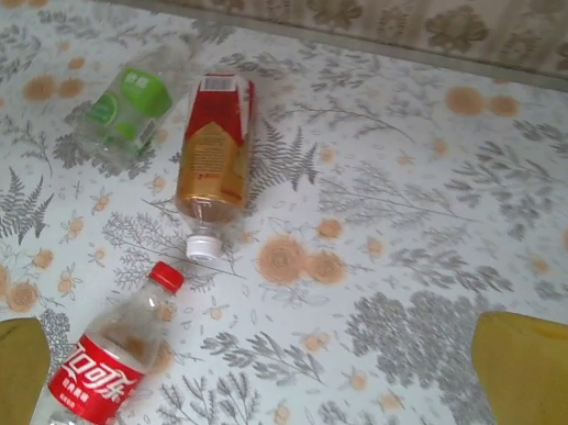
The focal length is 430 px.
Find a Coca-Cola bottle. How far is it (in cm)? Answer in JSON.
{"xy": [115, 350], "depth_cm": 32.9}
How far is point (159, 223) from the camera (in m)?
0.436
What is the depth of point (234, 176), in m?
0.389
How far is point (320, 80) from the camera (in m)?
0.498
